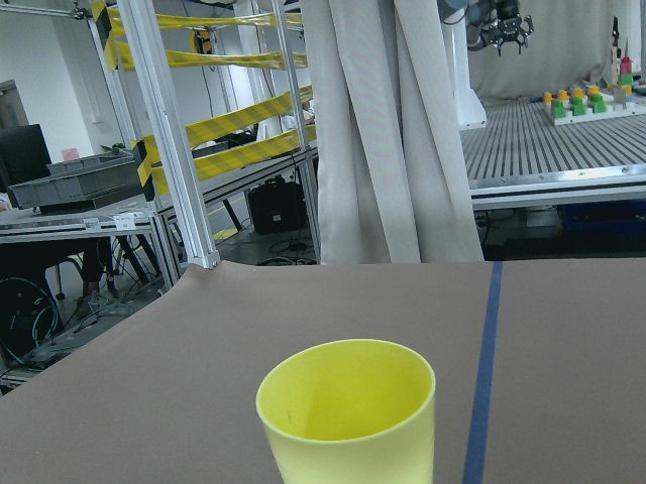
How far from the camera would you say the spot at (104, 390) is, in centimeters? About 40.2 centimeters.
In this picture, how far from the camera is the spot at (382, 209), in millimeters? About 1033 millimeters.
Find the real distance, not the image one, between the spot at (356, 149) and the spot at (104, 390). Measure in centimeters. About 79.9 centimeters.
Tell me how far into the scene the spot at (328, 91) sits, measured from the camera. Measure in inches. About 41.2 inches.
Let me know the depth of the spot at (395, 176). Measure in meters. About 1.010 meters.
